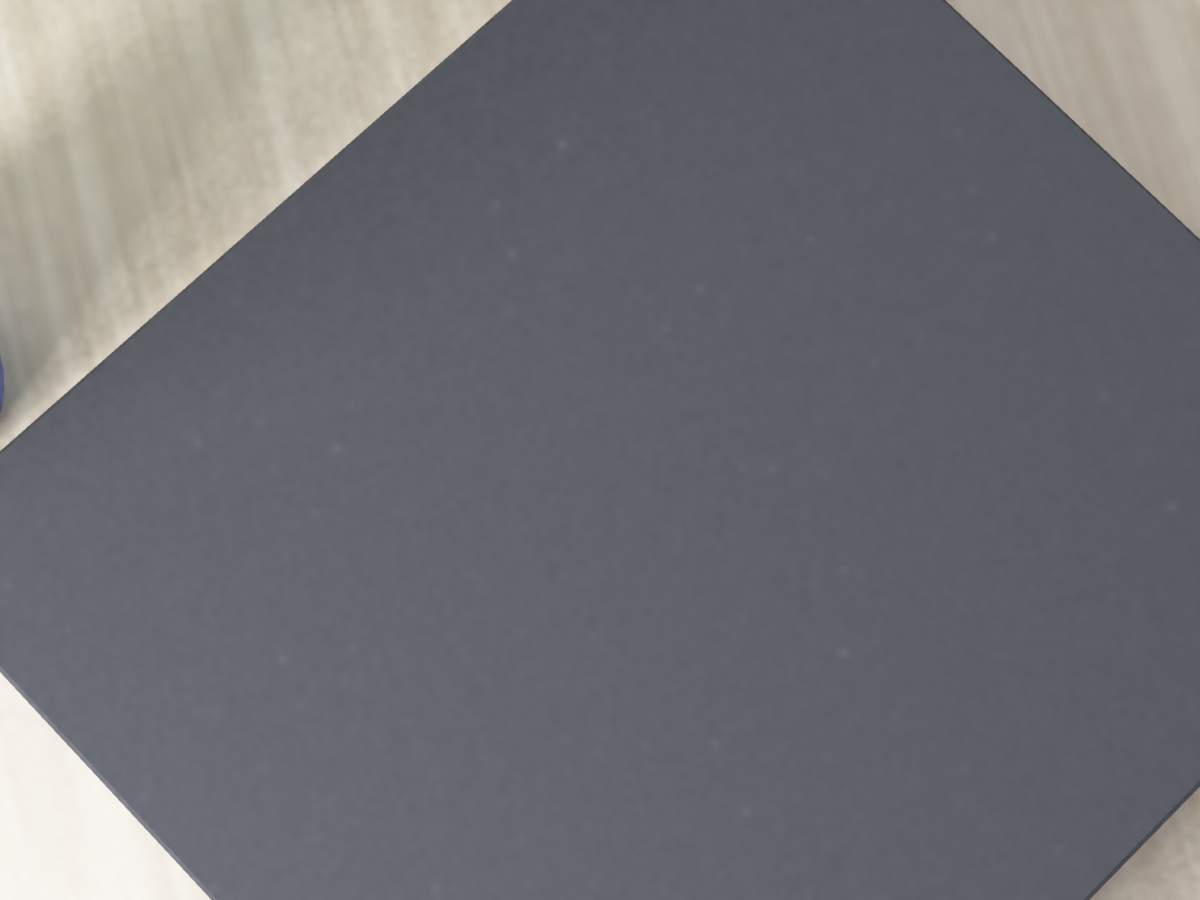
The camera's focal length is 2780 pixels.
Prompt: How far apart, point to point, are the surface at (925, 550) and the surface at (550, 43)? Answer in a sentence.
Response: The Euclidean distance from the surface at (925, 550) to the surface at (550, 43) measures 118 mm.

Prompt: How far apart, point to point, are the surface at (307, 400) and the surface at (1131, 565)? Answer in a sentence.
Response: The Euclidean distance from the surface at (307, 400) to the surface at (1131, 565) measures 151 mm.

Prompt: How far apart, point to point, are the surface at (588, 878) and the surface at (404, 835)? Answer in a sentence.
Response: The Euclidean distance from the surface at (588, 878) to the surface at (404, 835) measures 33 mm.

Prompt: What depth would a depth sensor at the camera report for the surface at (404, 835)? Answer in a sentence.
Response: Seen from the camera, the surface at (404, 835) lies at a depth of 481 mm.

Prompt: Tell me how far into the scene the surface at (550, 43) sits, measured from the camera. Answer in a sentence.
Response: As far as I can tell, the surface at (550, 43) is 519 mm from the camera.

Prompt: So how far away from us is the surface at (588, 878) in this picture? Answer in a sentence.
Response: The camera sees the surface at (588, 878) at a depth of 480 mm.

